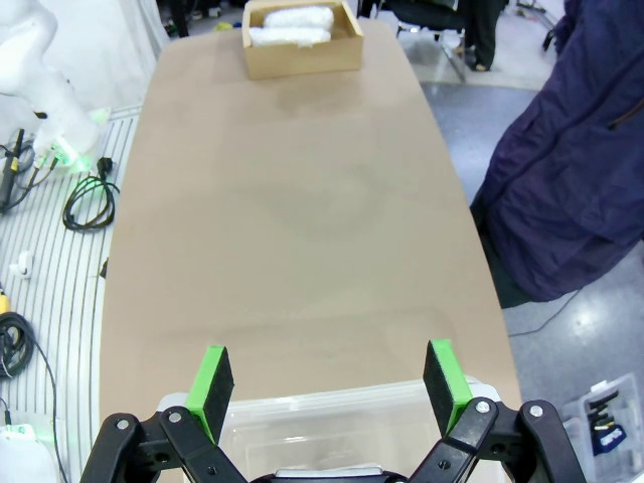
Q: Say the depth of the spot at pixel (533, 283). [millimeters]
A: approximately 593mm
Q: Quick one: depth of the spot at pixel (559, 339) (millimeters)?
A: approximately 1391mm
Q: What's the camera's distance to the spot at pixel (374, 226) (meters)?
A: approximately 0.556m
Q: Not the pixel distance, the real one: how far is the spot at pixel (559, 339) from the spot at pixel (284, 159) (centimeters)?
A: approximately 149.1cm
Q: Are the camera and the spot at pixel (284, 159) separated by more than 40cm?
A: yes
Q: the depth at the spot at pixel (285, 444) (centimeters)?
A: approximately 41.9cm
